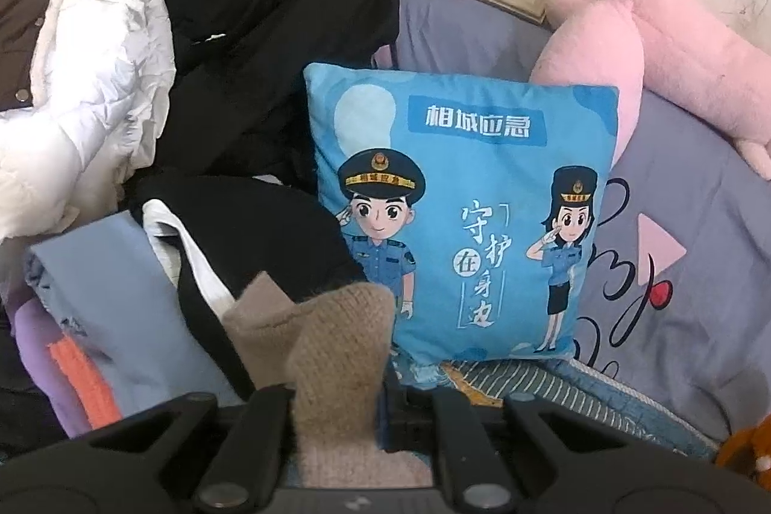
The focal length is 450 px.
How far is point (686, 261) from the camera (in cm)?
58.8
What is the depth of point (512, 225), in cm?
53.1
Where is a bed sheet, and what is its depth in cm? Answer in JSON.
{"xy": [706, 295], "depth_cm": 57.2}
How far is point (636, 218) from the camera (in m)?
0.627
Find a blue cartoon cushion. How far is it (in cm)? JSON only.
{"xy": [465, 217], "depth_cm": 51.8}
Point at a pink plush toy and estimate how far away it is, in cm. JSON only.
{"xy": [694, 60], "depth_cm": 51.5}
